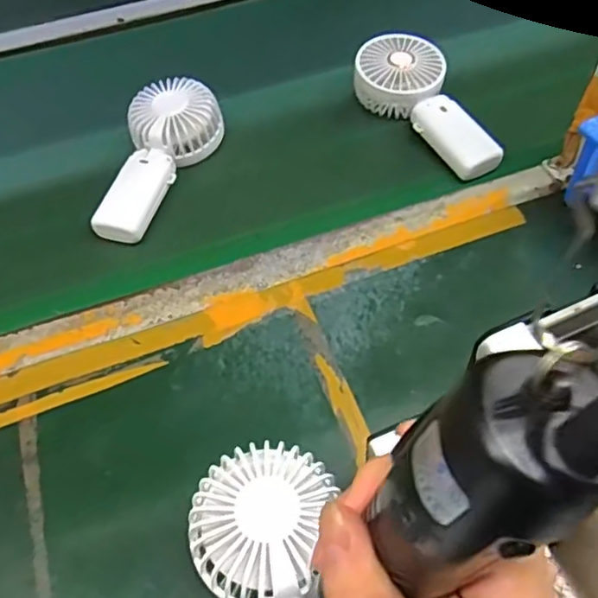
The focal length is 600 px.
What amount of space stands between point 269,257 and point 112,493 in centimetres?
21.9

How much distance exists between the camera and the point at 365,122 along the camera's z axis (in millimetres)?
609

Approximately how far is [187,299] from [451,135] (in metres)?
0.279

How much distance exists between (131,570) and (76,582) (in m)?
0.034

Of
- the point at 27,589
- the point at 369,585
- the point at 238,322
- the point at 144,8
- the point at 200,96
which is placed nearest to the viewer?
the point at 369,585

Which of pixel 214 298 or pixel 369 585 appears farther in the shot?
pixel 214 298

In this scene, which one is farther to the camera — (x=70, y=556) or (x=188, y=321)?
(x=188, y=321)

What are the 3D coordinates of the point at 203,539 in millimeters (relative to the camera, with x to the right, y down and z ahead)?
(-51, 128, 319)

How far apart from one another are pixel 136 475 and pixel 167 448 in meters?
0.026

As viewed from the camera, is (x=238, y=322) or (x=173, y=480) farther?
(x=238, y=322)

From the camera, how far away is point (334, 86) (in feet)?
2.078

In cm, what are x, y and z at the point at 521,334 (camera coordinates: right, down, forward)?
(10.3, 1.7, 27.7)

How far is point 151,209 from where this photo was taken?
0.528 metres

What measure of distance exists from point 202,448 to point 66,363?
0.129 meters

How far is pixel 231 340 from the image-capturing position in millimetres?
456

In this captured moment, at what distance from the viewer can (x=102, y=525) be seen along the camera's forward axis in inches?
14.96

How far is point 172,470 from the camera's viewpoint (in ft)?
1.303

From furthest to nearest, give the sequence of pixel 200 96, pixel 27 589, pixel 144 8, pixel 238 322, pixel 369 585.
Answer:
pixel 144 8 > pixel 200 96 > pixel 238 322 > pixel 27 589 > pixel 369 585

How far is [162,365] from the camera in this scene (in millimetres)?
447

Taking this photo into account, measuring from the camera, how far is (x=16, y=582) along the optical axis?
36.5 centimetres

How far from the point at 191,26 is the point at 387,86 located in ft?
0.806

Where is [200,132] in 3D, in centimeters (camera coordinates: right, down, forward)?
(-9.2, -15.6, 56.3)

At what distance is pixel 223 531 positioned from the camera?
0.318m
